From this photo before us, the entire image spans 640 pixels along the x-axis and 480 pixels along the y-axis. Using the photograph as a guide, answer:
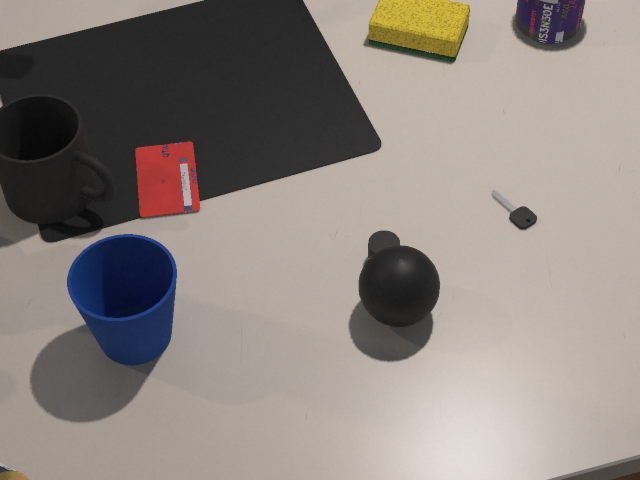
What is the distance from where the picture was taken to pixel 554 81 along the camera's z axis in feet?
3.904

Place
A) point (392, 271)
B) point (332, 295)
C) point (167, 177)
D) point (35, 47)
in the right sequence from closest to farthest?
point (392, 271) → point (332, 295) → point (167, 177) → point (35, 47)

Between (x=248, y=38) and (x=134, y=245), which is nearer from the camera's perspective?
(x=134, y=245)

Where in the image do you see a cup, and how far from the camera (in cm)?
(126, 291), 100.8 cm

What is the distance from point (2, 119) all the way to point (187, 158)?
0.170 meters

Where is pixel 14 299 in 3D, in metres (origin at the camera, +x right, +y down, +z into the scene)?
(-0.259, 0.050, 1.032)

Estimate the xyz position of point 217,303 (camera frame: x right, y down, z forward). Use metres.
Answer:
(-0.086, 0.054, 1.026)

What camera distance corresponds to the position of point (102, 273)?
3.231 feet

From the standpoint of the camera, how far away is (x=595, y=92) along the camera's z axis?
3.870ft

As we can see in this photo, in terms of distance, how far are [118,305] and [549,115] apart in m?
0.448

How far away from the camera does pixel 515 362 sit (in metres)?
0.984

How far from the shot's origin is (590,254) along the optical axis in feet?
3.456

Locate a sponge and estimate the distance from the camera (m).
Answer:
(420, 27), 1.199 m

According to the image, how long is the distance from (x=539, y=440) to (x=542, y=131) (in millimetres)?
333

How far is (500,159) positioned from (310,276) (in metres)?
0.221

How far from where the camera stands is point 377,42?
1.221 metres

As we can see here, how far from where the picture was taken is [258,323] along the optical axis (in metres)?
1.012

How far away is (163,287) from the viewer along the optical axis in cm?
98.9

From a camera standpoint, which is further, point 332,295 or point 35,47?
point 35,47
